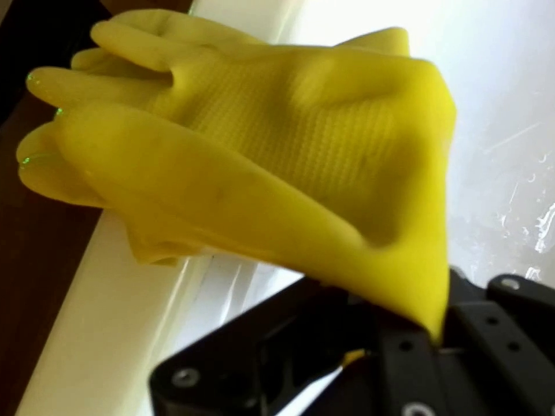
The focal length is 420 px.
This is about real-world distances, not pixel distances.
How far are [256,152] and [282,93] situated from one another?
0.023 meters

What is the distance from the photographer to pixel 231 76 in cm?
15.5

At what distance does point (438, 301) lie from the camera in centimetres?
10.5

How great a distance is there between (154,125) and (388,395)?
0.344ft

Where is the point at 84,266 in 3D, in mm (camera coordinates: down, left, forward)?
(29, 94, 216)

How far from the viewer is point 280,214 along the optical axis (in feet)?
0.378

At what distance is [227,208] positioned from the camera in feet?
0.400

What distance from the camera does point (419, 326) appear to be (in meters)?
0.094

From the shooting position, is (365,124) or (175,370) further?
(365,124)

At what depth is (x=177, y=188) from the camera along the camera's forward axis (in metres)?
0.130

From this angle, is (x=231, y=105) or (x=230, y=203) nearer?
(x=230, y=203)

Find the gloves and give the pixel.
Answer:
(294,115)

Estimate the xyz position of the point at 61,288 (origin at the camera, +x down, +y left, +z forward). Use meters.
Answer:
(0.207, 0.555, 1.140)

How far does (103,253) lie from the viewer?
215 millimetres

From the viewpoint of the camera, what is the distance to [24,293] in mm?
1147

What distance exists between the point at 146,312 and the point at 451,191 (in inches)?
11.59

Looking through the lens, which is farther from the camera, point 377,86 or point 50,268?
point 50,268

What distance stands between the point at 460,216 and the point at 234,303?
0.791 ft
